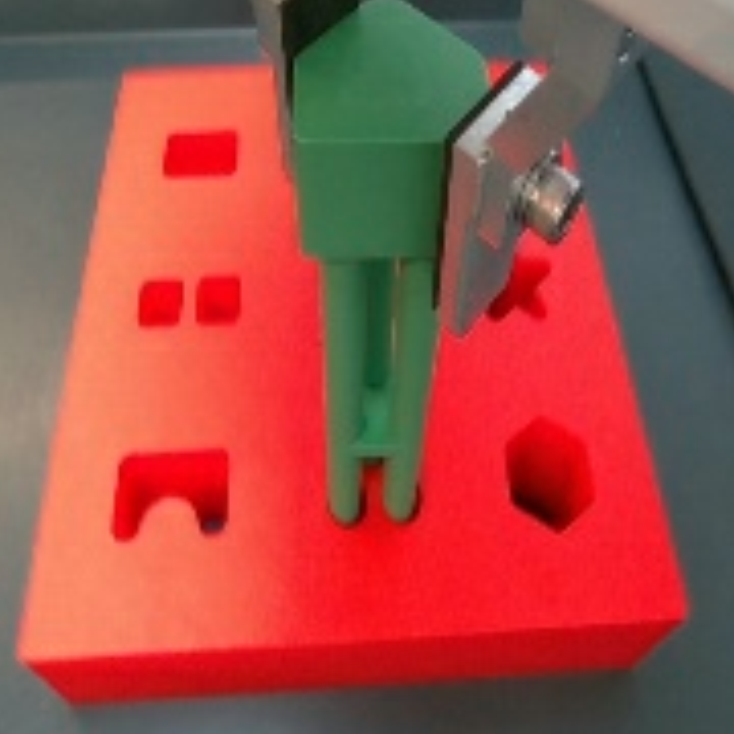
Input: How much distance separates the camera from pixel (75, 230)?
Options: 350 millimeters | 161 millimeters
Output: 350 millimeters
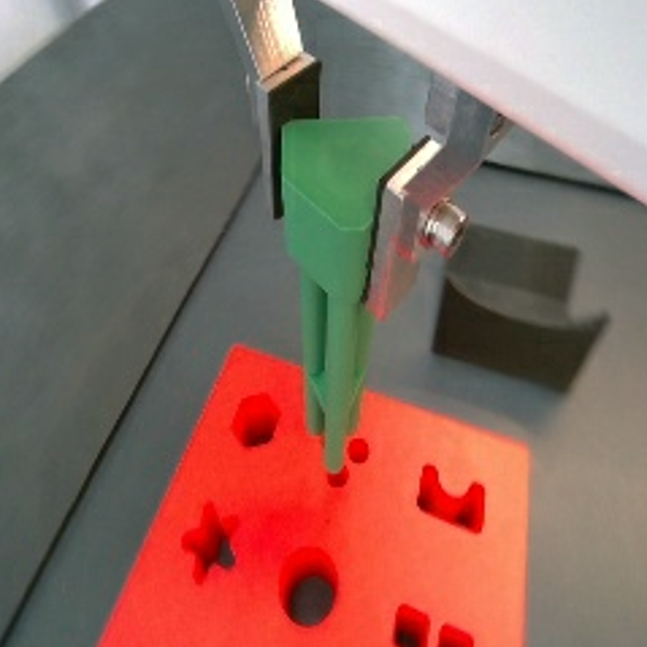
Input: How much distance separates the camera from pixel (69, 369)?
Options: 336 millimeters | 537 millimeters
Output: 336 millimeters
